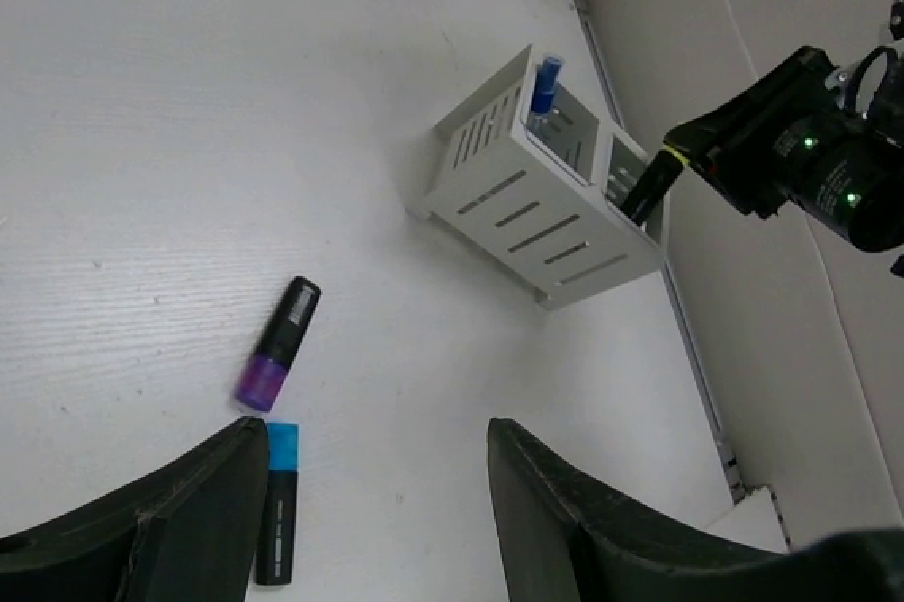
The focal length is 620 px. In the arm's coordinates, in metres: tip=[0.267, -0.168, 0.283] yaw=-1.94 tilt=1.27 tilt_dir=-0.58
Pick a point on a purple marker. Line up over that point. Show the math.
Purple marker: pixel (280, 340)
Spot straight below the gripper: (130, 510)
Error right in the picture ≈ 0.081 m
Error up in the picture ≈ 0.118 m
Picture right, in the arm's axes = (cos(yaw), sin(yaw)) = (cos(-1.94), sin(-1.94)) = (-0.361, -0.933)
Picture up, in the arm's axes = (-sin(yaw), cos(yaw)) = (0.933, -0.361)
Move = error right · picture right + error up · picture up = 0.081 · (-0.361, -0.933) + 0.118 · (0.933, -0.361) = (0.081, -0.118) m
Goal = tip + move = (0.267, -0.168) + (0.081, -0.118) = (0.348, -0.286) m
Length of the move = √(0.081² + (-0.118)²) = 0.143 m
Lined up to begin with (within 0.02 m)? 0.143 ≥ 0.02, so no
